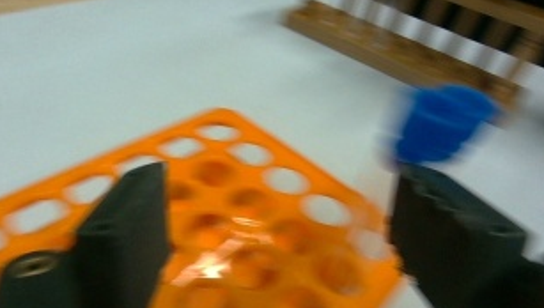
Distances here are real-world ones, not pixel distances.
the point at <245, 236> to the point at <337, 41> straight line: 304 millimeters
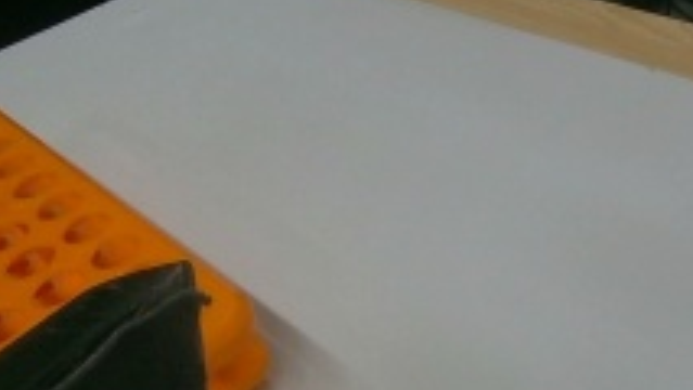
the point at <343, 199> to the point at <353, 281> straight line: 57 millimeters
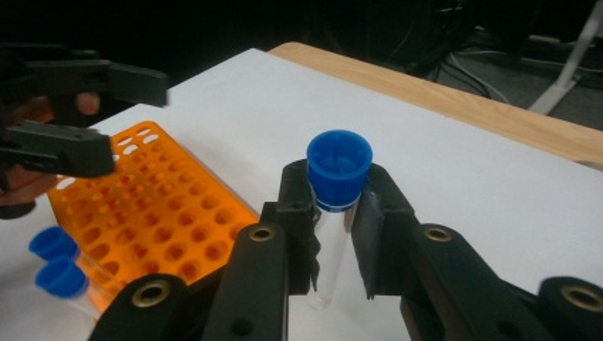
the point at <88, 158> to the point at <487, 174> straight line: 329 millimeters
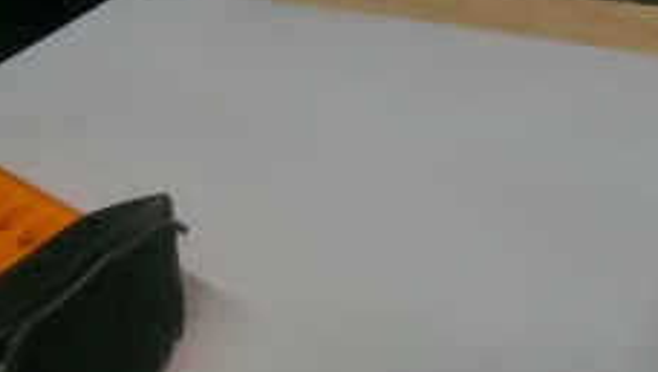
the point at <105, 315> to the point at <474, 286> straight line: 217 millimeters
